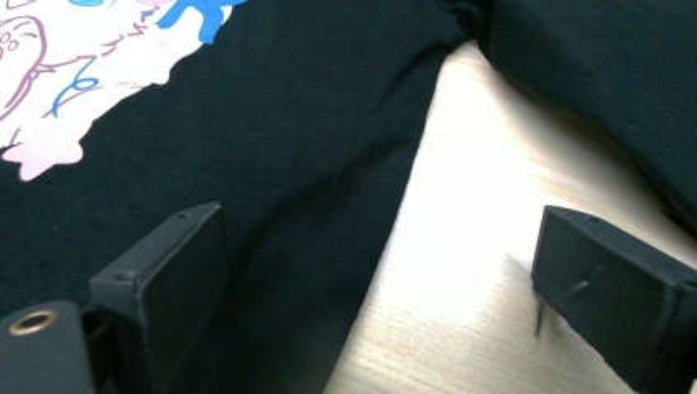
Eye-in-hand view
Question: How far from the surface at column 495, row 258 is the surface at column 447, row 250 (centimeters)?
Answer: 1.7 cm

Question: Could you check which is nearer to the camera, the surface at column 216, row 214 or the surface at column 447, row 250?
Answer: The surface at column 216, row 214

Question: What is the distance between the camera and the surface at column 244, row 375 (centimeters)?
Answer: 9.0 cm

Question: Using depth, how far is the surface at column 216, row 214 from the surface at column 636, row 376 (centimeters)?
Answer: 9.2 cm

Question: Judging from the image, how far is the surface at column 413, row 358 from the surface at column 119, row 140 (centimeters)?
Answer: 12.8 cm

Question: Guess how far the surface at column 119, row 140 is from the lens. In centimeters, please.
Answer: 12.9 cm

